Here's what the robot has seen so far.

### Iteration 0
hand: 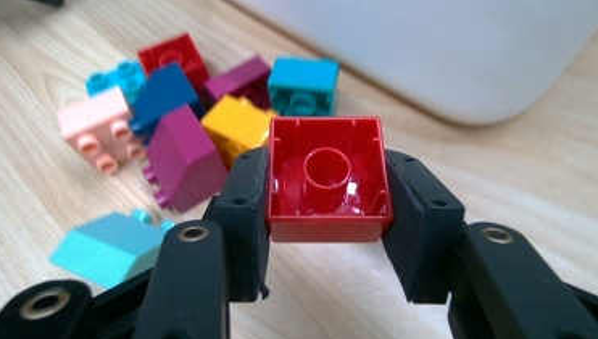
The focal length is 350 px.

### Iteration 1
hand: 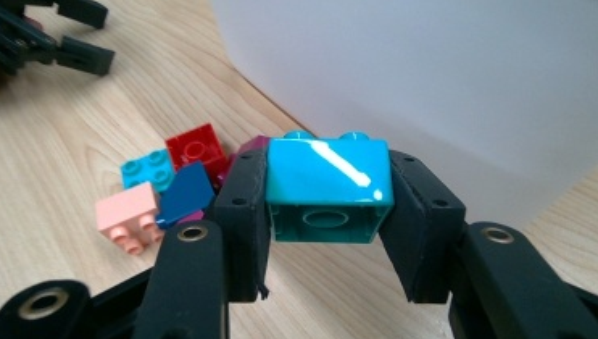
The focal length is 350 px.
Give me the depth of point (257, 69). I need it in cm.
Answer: That's 24.1 cm.
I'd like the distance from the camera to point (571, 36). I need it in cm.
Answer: About 8.4 cm from the camera.
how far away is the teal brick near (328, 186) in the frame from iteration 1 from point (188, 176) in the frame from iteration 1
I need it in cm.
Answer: Just about 12.4 cm.
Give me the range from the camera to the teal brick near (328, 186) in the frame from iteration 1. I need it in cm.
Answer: About 9.3 cm from the camera.

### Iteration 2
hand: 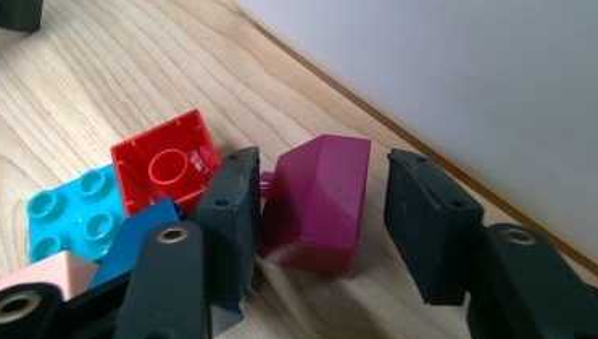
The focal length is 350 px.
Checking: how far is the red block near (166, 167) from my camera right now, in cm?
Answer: The depth is 11.3 cm.
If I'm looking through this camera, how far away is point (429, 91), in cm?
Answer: Its depth is about 9.7 cm.
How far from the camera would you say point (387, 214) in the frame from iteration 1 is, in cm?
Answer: I'd say 9.4 cm.

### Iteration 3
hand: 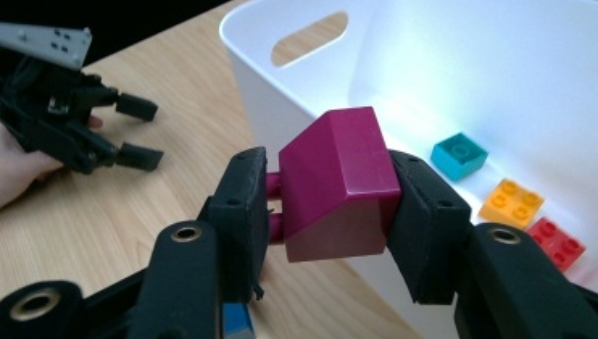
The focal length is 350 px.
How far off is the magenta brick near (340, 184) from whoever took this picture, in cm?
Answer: 8.6 cm from the camera.

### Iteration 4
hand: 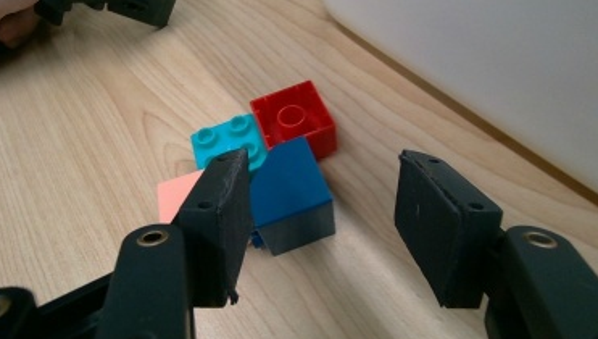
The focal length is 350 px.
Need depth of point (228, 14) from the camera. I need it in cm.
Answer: It's 24.6 cm away.
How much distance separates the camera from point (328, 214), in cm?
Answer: 13.1 cm from the camera.
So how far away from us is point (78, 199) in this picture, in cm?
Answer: Close to 17.7 cm.
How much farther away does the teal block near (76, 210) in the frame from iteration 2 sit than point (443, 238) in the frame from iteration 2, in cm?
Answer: Approximately 3.8 cm.
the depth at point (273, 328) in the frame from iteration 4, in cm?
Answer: I'd estimate 13.3 cm.
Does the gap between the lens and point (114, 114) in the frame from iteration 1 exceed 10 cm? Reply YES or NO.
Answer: YES
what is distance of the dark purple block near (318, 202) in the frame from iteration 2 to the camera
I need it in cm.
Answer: The camera is 8.3 cm from the dark purple block near (318, 202) in the frame from iteration 2.
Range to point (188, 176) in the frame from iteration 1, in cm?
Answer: 19.6 cm.
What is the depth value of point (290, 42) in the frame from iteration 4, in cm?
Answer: Looks like 22.0 cm.
